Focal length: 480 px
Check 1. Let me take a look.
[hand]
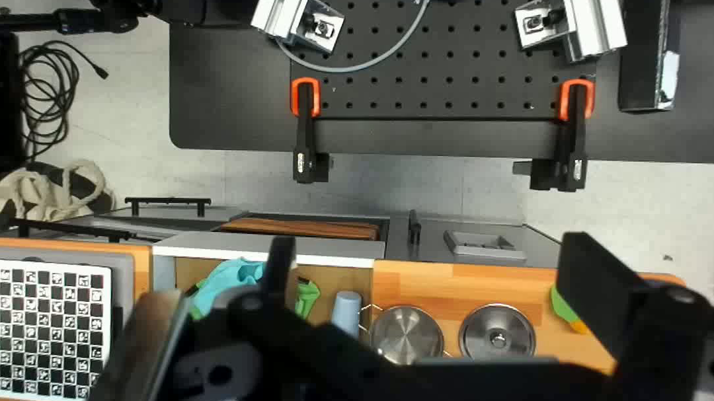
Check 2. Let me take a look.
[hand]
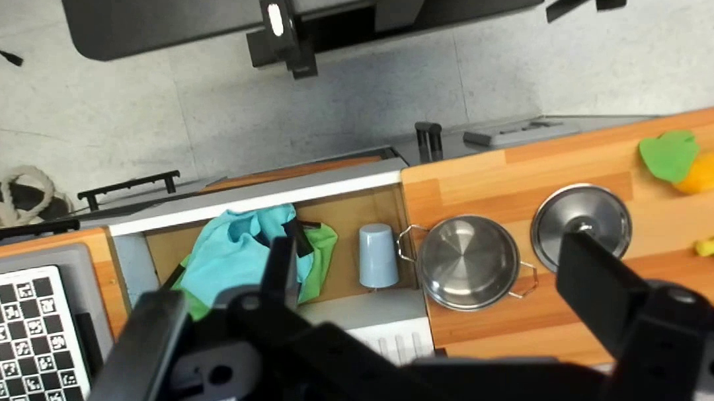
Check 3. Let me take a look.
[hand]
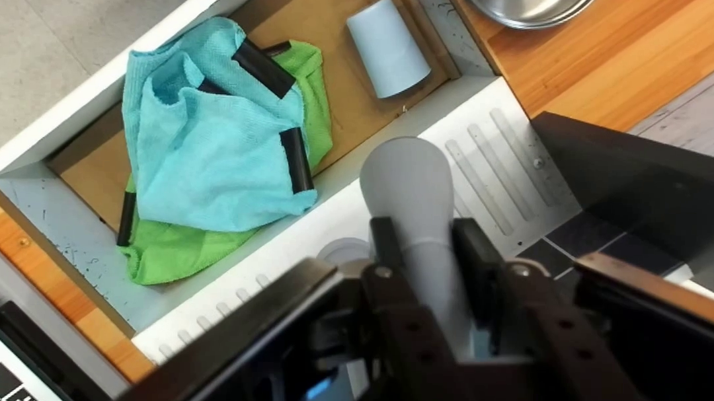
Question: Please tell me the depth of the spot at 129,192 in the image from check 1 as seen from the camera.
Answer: Roughly 134.2cm.

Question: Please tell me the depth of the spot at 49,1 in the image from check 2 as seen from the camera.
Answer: Roughly 108.3cm.

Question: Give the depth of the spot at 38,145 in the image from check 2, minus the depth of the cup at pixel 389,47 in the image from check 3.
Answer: 77.6cm.

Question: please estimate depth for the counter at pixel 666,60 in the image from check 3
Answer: Roughly 31.9cm.

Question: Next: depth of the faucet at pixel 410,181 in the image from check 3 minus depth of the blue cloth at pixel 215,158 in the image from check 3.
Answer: Roughly -18.8cm.

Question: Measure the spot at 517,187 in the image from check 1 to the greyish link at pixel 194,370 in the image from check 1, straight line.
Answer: Roughly 115.1cm.

